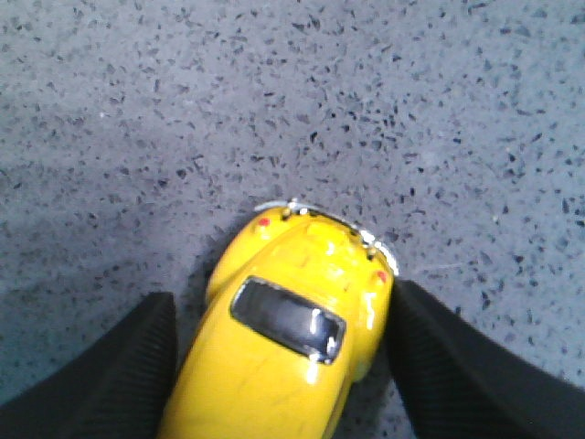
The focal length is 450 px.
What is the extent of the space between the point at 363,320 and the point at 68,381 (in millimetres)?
62

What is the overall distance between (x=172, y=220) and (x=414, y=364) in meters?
0.086

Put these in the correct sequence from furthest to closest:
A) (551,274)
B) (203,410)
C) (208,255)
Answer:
1. (208,255)
2. (551,274)
3. (203,410)

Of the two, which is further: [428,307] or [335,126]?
[335,126]

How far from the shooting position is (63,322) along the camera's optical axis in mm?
156

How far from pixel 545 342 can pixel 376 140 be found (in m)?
0.073

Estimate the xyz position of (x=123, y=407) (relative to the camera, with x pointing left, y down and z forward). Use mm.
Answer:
(30, 37, 81)

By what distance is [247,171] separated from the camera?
0.139 metres

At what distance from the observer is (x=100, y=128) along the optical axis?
14.8 cm

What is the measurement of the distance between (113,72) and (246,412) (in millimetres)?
111

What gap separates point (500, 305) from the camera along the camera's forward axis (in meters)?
0.126

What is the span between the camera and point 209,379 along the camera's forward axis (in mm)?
93

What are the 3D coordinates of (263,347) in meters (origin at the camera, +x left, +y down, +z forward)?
(0.006, 0.031, 0.093)

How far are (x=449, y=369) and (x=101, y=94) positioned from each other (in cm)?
12.9

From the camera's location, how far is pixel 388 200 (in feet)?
0.429

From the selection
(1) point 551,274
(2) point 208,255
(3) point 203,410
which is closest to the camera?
(3) point 203,410

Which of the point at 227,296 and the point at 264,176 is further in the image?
the point at 264,176

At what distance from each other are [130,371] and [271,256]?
37 mm

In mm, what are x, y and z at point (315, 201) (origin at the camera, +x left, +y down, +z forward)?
(-7, 1, 135)

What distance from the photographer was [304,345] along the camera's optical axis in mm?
94

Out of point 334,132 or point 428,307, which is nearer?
point 428,307

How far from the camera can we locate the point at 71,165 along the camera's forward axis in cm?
15.1

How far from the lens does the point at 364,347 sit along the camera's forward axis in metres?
0.107
